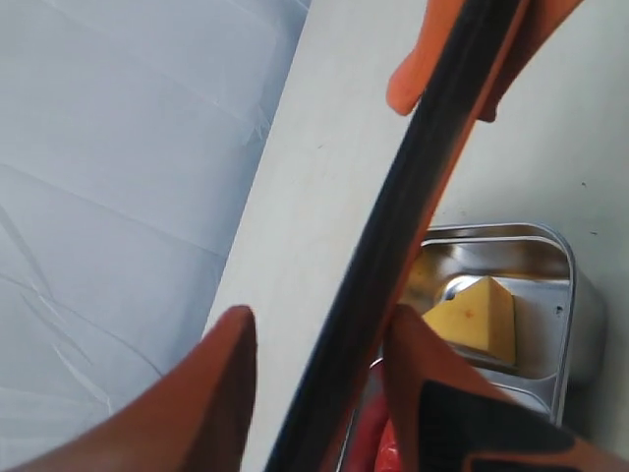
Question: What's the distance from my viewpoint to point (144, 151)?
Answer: 0.712 m

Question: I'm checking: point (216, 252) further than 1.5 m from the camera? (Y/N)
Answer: N

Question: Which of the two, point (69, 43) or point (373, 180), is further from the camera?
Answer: point (69, 43)

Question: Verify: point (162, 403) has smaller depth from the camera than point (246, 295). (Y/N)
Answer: Y

